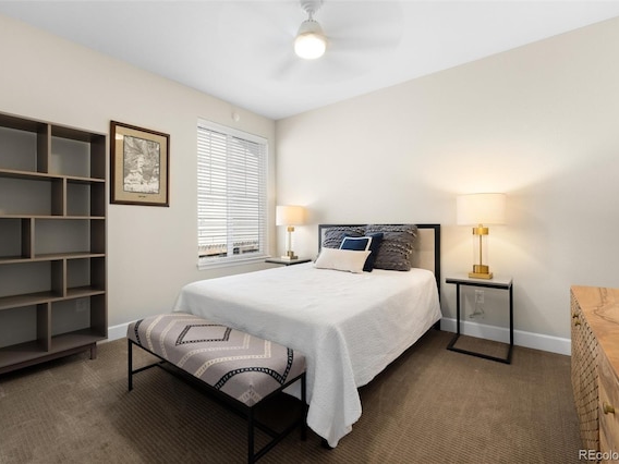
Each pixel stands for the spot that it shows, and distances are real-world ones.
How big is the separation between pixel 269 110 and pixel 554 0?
3103mm

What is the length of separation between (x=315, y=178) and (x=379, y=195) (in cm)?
101

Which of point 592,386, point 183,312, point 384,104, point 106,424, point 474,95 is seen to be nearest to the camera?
point 592,386

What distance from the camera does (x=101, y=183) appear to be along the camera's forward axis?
2.58 m

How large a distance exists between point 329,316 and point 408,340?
983 mm

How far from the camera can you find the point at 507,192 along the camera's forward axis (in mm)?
2900

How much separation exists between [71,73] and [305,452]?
3449mm

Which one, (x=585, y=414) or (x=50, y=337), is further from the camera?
(x=50, y=337)

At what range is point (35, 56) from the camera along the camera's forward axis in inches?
95.8

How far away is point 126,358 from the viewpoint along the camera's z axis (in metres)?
2.53

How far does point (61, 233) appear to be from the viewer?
102 inches

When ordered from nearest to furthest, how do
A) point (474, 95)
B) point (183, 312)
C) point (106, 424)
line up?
point (106, 424) → point (183, 312) → point (474, 95)

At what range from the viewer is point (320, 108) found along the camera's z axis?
13.7 ft

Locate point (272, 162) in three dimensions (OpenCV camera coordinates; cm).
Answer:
(-58, -107, 469)

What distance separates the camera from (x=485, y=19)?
242 cm

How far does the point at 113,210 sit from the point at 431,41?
3323mm

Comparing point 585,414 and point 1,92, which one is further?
point 1,92

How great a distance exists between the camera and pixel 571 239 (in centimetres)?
263

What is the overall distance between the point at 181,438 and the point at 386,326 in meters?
1.35

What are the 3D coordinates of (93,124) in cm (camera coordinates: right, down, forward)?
(-202, -100, 276)

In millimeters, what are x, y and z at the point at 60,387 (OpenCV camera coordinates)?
(-1728, 1075, 2048)

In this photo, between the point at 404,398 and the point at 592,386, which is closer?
the point at 592,386

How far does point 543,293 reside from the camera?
2764 millimetres
